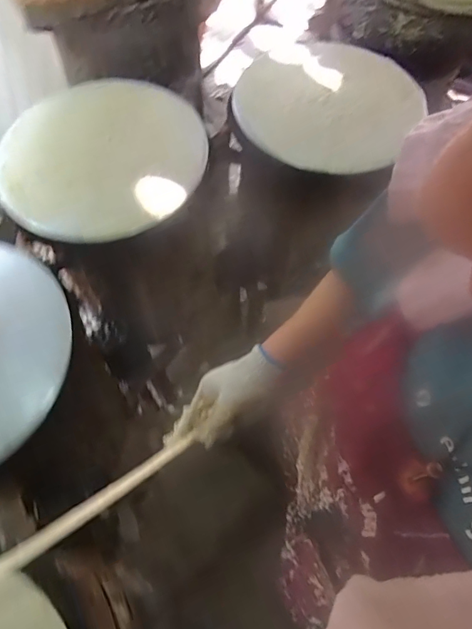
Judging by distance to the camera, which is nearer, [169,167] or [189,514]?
[169,167]

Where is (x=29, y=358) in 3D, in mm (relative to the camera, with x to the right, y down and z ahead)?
(-310, 66, 673)

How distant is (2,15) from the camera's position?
3.651ft

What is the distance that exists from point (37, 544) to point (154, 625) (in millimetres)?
839

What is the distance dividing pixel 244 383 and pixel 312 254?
70.6 cm

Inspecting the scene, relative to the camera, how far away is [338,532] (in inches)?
17.98

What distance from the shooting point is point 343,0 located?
112.5 cm

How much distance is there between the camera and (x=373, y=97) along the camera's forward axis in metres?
0.91

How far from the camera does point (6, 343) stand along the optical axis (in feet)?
2.24

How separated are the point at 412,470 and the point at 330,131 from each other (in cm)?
74.5

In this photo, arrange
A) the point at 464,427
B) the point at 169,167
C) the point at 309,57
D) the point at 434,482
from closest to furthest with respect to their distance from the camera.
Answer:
the point at 464,427 → the point at 434,482 → the point at 169,167 → the point at 309,57

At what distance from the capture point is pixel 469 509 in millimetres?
241

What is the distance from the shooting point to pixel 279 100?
0.93 m

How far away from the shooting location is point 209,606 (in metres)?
1.16

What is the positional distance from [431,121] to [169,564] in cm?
129.5

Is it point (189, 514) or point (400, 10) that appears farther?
point (189, 514)

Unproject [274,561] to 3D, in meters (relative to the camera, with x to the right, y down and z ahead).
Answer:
(0.106, 0.685, 1.243)

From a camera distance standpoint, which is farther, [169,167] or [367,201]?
[367,201]

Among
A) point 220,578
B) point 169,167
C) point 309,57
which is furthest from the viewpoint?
point 220,578

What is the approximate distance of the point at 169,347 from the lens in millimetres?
1222

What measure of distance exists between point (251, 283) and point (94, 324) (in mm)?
457

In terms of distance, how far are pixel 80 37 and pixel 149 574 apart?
1.30 metres

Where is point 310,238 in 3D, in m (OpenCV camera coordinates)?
(0.189, -0.193, 1.142)
